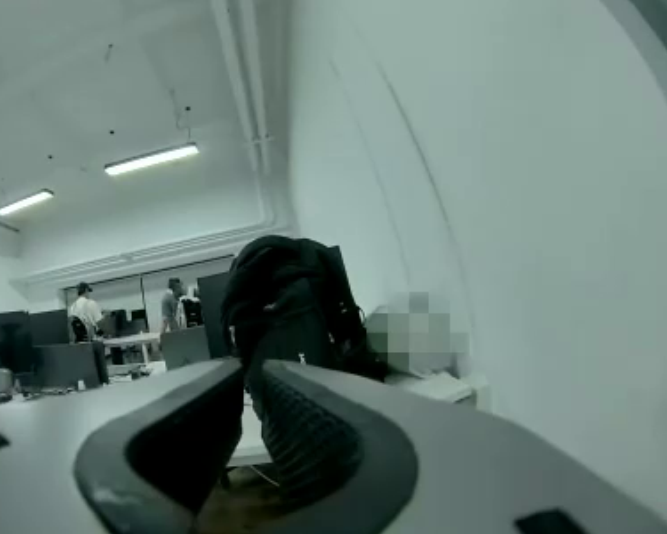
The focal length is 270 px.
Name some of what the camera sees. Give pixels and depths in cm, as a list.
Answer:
- backpack (294,296): 58.7 cm

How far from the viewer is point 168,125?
8.356 ft

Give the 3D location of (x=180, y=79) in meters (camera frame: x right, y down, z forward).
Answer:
(-1.435, -1.889, 1.992)

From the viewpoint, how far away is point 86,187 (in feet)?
9.478

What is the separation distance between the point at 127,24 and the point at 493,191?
2.646 metres

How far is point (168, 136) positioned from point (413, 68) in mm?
3303

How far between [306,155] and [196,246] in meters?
2.282

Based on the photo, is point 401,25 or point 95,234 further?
point 95,234

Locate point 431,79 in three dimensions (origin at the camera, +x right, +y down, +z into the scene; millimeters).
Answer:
(264, -444, 578)

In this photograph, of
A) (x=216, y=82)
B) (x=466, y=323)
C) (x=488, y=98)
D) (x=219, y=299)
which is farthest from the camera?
(x=216, y=82)

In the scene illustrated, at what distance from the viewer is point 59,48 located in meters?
1.013

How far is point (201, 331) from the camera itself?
1.047 metres

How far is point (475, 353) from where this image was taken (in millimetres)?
717

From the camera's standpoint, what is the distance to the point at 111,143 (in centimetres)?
237.6

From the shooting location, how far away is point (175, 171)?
3.284 m

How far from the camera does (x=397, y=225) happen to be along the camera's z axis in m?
1.013

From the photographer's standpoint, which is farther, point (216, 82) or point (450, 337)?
point (216, 82)

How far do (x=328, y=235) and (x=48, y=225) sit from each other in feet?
15.133
